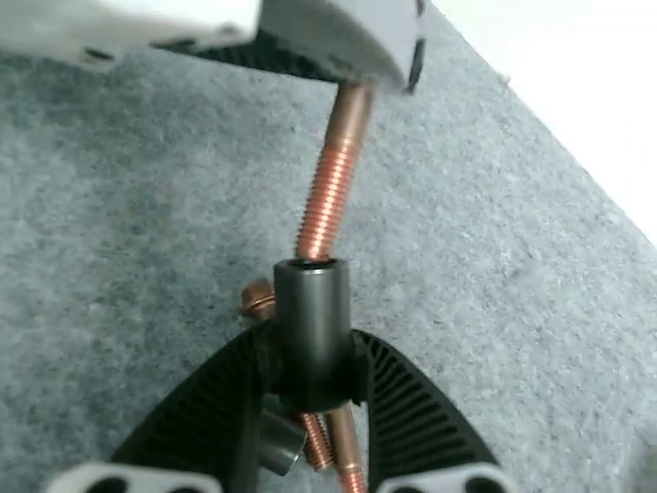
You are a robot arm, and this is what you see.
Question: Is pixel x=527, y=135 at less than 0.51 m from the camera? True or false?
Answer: true

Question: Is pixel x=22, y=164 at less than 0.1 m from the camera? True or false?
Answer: false

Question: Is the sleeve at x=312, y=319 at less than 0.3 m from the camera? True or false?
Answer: true

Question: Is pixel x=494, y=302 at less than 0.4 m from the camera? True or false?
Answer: true

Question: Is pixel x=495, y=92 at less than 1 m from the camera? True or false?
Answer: true

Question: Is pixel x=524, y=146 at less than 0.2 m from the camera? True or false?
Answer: false

